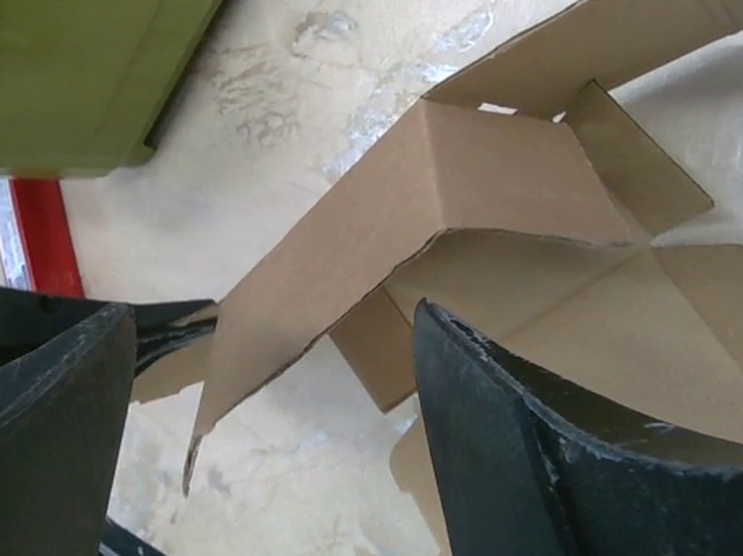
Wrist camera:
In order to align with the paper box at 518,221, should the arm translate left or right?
right
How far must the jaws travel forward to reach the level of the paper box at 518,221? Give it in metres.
roughly 0.022 metres
